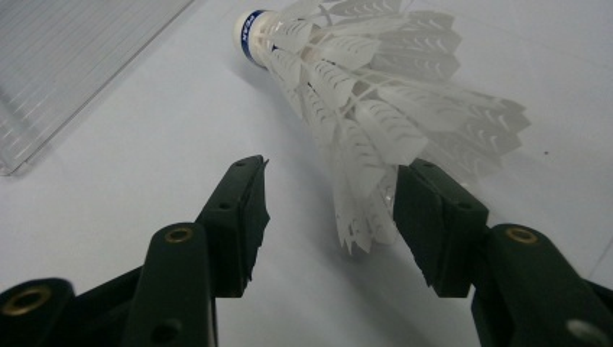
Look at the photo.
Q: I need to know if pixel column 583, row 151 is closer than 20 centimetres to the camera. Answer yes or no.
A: yes
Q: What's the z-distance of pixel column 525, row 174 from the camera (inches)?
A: 4.8 inches
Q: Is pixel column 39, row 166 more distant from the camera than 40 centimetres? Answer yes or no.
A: no
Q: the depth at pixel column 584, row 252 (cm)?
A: 10.9 centimetres
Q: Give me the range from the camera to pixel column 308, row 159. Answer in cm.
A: 14.3 centimetres
